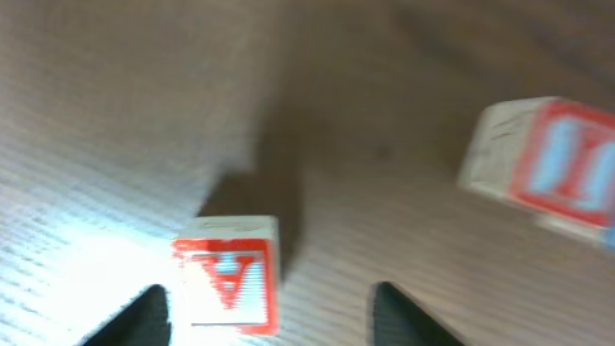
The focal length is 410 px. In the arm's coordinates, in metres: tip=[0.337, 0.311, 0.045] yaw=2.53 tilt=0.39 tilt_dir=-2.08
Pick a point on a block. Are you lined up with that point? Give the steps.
Block: at (225, 246)
Going straight down, the gripper lands at: (268, 282)
Offset right in the image ≈ -0.012 m
Offset up in the image ≈ 0.011 m
Image right, in the arm's axes = (cos(yaw), sin(yaw)) = (cos(2.53), sin(2.53)) = (-0.819, 0.574)
Image up, in the arm's axes = (-sin(yaw), cos(yaw)) = (-0.574, -0.819)
Move = offset right × image right + offset up × image up = -0.012 × (-0.819, 0.574) + 0.011 × (-0.574, -0.819) = (0.004, -0.016) m
Goal = tip + move = (0.337, 0.311) + (0.004, -0.016) = (0.341, 0.295) m
Length of the move = √(0.004² + (-0.016)²) = 0.016 m
Lined up (within 0.02 m)? 0.016 < 0.02, so yes
